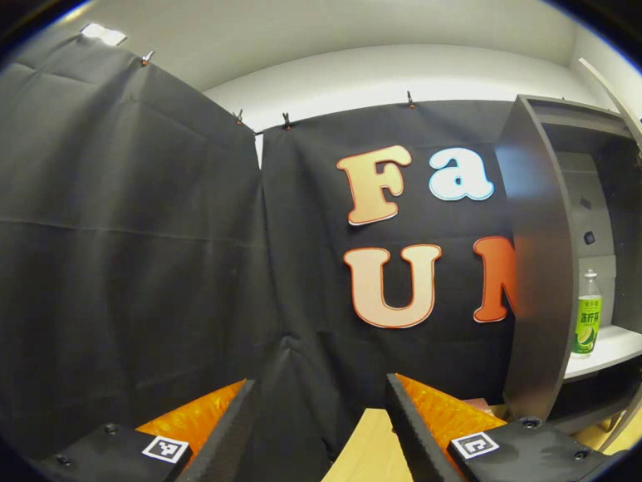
| camera range to the surface at (92, 297) (mm) | 338 |
| the surface at (180, 389) range from camera (mm) | 451 |
| the surface at (542, 240) vs the surface at (491, 112) closest | surface at (542, 240) |
| camera-to-surface at (253, 330) distance (mm) | 759 |
| the surface at (517, 210) depth value (mm) | 557 |
| the surface at (423, 248) camera depth (mm) | 816 |
